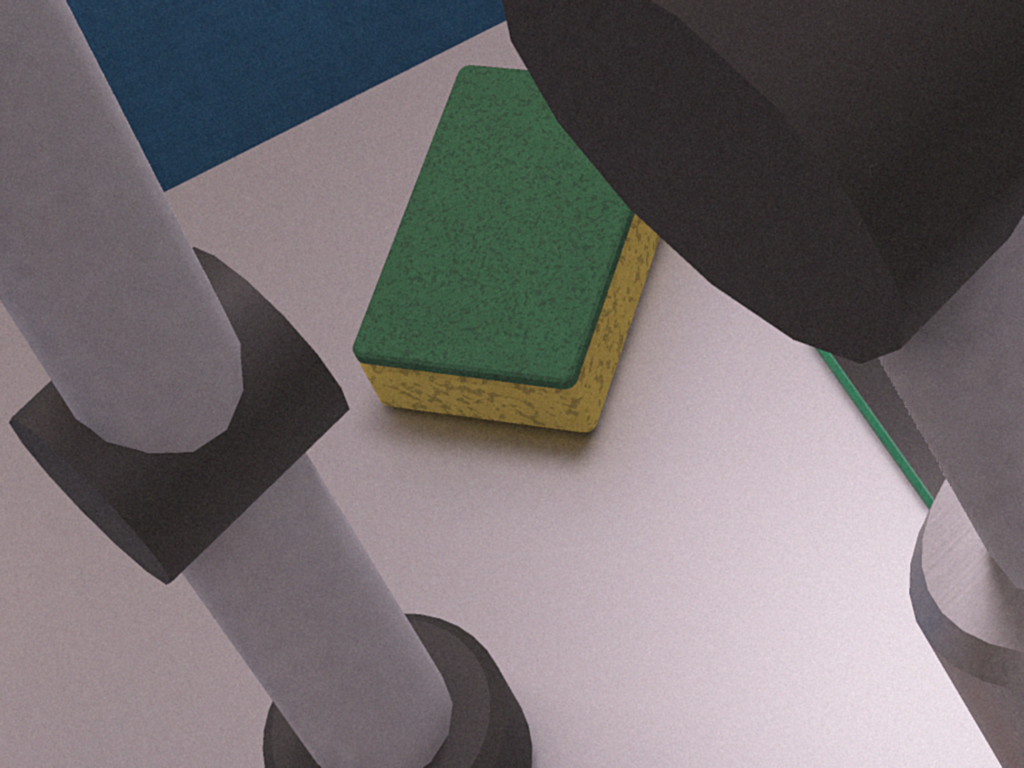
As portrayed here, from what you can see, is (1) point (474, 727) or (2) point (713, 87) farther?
(1) point (474, 727)

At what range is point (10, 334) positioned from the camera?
41.21 inches

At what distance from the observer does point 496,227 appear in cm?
97.6

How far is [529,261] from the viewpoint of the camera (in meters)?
0.966

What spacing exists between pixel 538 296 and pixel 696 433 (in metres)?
0.064

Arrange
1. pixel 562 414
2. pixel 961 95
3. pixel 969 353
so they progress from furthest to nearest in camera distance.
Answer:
pixel 562 414 > pixel 969 353 > pixel 961 95

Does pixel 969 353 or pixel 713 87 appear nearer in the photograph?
pixel 713 87

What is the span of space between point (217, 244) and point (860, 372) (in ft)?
0.759

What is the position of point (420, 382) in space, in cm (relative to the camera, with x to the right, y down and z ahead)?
(-2.8, 0.0, 96.7)

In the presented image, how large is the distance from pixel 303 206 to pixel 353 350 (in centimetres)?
9.4

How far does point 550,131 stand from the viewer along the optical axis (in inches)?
39.03

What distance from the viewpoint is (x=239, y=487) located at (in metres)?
0.740

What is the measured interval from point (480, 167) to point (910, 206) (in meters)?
0.699

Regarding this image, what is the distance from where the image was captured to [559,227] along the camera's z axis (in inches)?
38.19

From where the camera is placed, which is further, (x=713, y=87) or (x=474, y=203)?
(x=474, y=203)

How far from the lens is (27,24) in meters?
0.592

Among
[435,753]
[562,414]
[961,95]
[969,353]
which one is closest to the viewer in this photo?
[961,95]

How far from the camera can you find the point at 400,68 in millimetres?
1588

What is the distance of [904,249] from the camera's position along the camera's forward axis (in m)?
0.298

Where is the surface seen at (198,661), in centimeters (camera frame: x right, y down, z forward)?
(-9.5, 8.4, 95.7)

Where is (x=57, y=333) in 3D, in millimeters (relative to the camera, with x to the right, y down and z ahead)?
(-98, -11, 677)

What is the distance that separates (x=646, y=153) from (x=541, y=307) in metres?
0.631

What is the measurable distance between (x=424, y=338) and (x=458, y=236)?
0.038m
